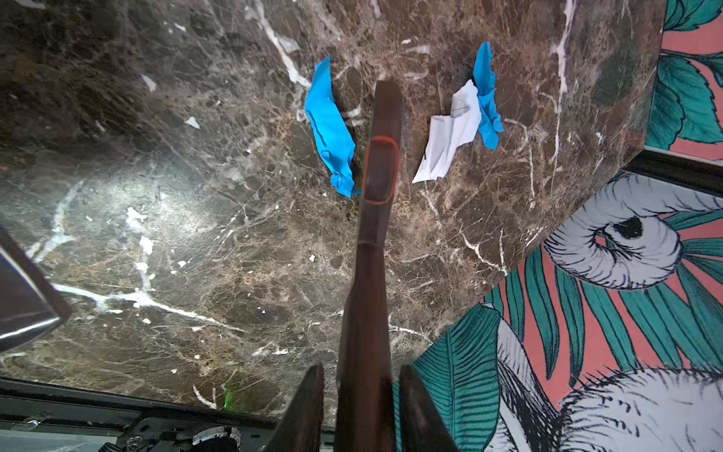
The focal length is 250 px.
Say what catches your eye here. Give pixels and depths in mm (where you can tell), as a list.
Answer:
- brown handle (381, 156)
- paper scraps (328, 125): 205 mm

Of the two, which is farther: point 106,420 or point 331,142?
point 106,420

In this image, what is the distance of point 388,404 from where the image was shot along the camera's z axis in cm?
8.1

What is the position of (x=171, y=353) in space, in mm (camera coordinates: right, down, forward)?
(-191, 113, 259)

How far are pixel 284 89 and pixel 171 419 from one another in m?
0.376

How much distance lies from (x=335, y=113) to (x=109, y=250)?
0.653ft

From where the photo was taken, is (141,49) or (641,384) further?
(641,384)

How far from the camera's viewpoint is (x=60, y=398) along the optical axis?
235mm

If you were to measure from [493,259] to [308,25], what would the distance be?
38.3cm

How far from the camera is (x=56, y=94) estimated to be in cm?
14.6

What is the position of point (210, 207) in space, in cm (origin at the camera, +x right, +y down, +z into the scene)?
(-12.1, -2.1, 20.7)

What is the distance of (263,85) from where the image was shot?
0.595 ft

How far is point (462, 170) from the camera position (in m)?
0.294

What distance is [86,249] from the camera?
187 millimetres

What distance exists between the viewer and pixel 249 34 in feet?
0.543

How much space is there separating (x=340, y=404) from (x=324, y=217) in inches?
7.35

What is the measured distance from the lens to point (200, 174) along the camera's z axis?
0.633 ft

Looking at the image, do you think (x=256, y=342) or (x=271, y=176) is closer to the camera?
(x=271, y=176)
